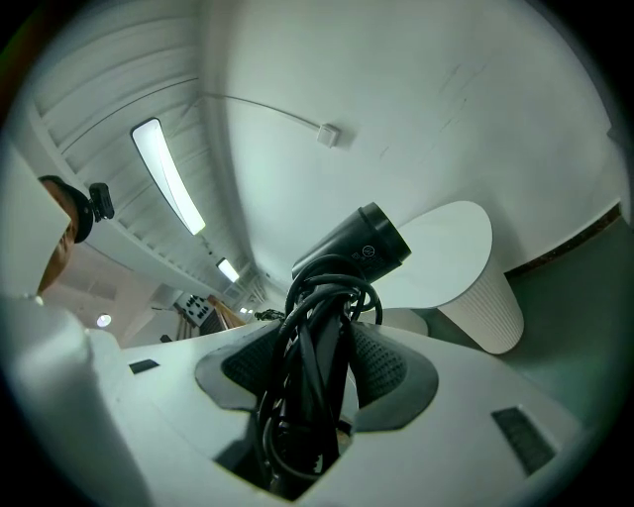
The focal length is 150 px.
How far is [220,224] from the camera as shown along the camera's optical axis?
2.117 m

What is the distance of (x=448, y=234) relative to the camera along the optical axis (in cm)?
39.1

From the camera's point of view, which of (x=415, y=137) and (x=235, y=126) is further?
(x=235, y=126)

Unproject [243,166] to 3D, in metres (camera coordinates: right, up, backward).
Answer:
(-0.654, 0.753, -1.153)

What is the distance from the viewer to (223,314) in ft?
8.108

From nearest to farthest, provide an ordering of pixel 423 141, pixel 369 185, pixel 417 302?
pixel 417 302 → pixel 423 141 → pixel 369 185

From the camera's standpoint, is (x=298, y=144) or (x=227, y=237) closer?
(x=298, y=144)

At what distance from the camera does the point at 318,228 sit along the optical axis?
4.104 feet

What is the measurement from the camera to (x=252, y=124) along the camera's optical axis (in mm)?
766

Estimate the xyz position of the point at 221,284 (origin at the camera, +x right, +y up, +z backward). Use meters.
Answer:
(-2.394, -0.846, -3.352)

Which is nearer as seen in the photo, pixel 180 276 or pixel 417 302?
pixel 417 302

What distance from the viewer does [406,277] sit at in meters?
0.479

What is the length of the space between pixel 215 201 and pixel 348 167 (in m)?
1.856

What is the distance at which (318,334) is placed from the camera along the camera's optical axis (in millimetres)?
94

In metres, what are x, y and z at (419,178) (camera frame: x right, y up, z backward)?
(0.463, 0.326, -0.556)

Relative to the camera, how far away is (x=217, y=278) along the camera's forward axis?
3040mm

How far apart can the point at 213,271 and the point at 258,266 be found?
132.5 centimetres

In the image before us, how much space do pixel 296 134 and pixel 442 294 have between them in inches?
37.54

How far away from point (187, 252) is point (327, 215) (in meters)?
2.127

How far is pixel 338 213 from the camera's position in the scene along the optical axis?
1.008 m

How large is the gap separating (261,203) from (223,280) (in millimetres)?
2812

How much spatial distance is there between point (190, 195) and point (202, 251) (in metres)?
1.080

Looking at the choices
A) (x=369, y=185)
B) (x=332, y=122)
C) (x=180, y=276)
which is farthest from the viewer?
(x=180, y=276)
